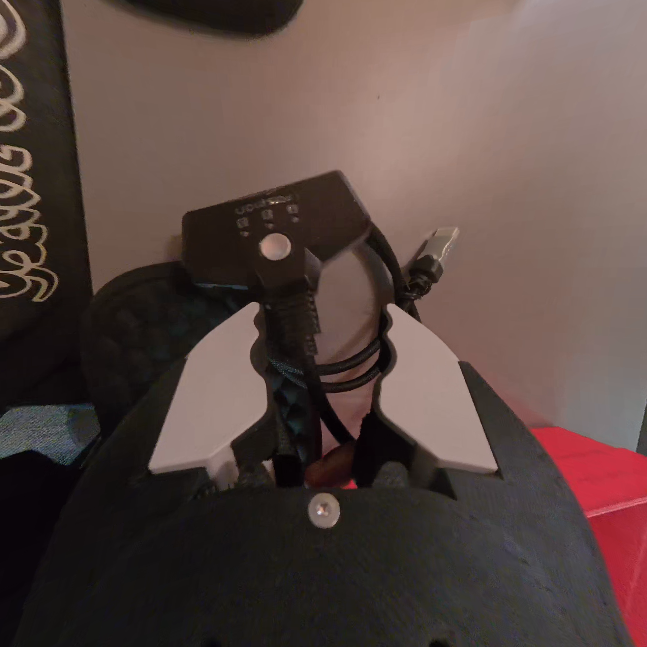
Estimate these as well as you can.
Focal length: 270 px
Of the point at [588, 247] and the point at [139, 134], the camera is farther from the point at [588, 247].
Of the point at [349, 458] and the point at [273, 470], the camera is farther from the point at [273, 470].
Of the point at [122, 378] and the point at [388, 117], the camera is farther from the point at [388, 117].
